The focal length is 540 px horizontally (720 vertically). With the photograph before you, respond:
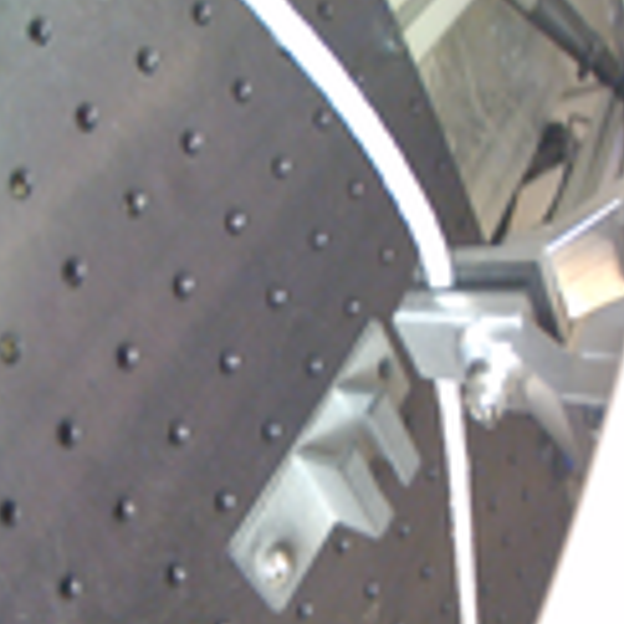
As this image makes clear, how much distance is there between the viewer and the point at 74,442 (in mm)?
145

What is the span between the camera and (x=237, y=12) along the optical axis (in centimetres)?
17.8

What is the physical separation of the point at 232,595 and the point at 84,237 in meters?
0.100

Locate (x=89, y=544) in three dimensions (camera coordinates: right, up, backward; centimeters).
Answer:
(-6.6, -5.2, -14.7)

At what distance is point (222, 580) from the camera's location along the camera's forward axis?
17.3 centimetres

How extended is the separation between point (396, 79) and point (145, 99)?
0.112 meters

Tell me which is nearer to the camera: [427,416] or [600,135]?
[427,416]

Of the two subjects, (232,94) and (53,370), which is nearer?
(53,370)

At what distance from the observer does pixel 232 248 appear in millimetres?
177

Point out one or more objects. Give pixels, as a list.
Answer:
- cable [386, 161]

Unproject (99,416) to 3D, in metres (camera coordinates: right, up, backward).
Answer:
(-0.062, -0.023, -0.150)

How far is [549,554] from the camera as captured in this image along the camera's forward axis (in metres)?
0.303

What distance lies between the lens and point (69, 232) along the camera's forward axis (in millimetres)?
145

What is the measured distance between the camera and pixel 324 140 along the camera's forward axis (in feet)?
0.657

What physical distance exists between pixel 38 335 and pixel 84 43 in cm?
6.6

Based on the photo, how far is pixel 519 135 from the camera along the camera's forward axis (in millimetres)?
512

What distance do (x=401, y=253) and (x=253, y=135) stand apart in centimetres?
7.6

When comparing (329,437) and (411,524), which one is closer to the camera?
(329,437)
